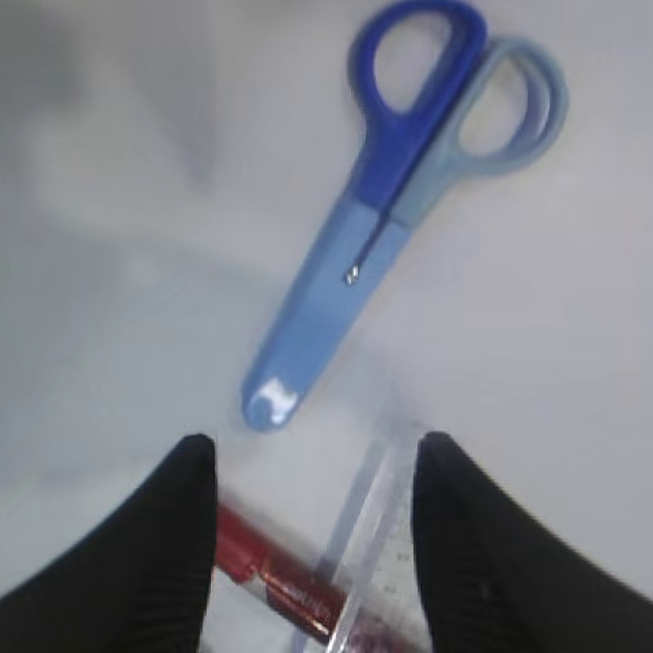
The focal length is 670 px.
the red glue pen located at <278, 578> depth along approach from the jaw tips:
1.8 in
Own-frame vertical end effector shift toward the red glue pen located at <278, 578>:
down
the red glue pen located at <278, 578> left-right offset from the fingertips:
left by 0.4 in
